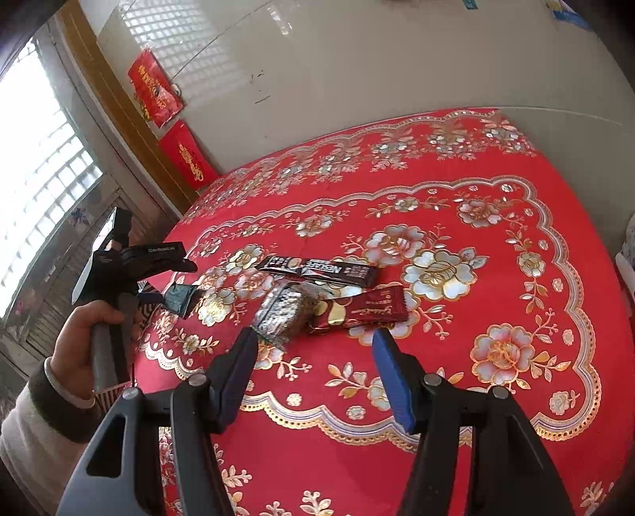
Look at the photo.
the surface at (424,170) or the surface at (244,247) nearer camera ... surface at (424,170)
the surface at (347,172) camera distance (mm) ... 365
the surface at (439,153) z distance from camera (mm) ... 297
the surface at (322,187) vs the surface at (141,151) farther ... surface at (141,151)
the surface at (356,351) range from camera (mm) ... 177
distance between the surface at (439,153) and the surface at (356,351) (mm) ... 302
